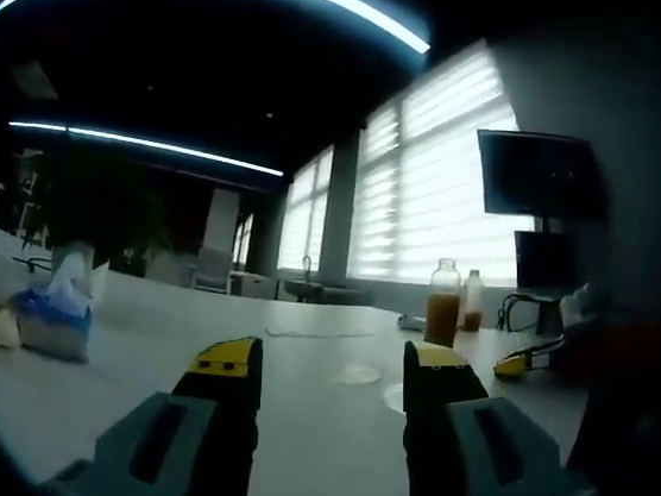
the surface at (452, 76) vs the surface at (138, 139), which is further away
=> The surface at (138, 139)
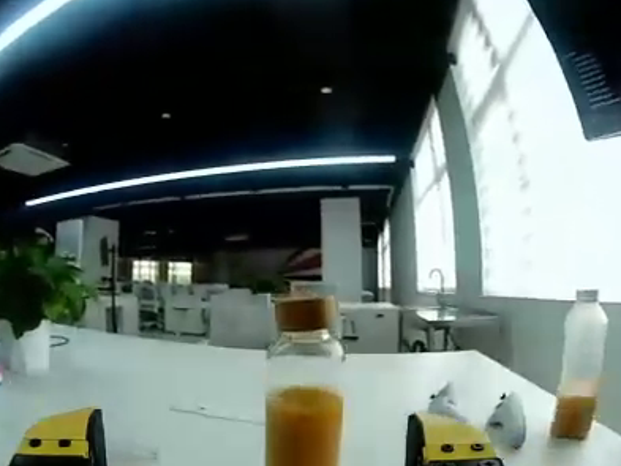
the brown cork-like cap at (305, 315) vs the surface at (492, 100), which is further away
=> The surface at (492, 100)
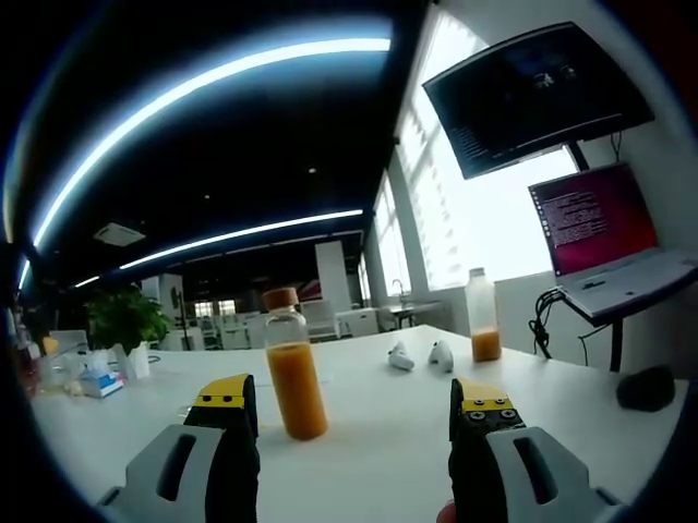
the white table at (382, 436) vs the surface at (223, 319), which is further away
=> The surface at (223, 319)
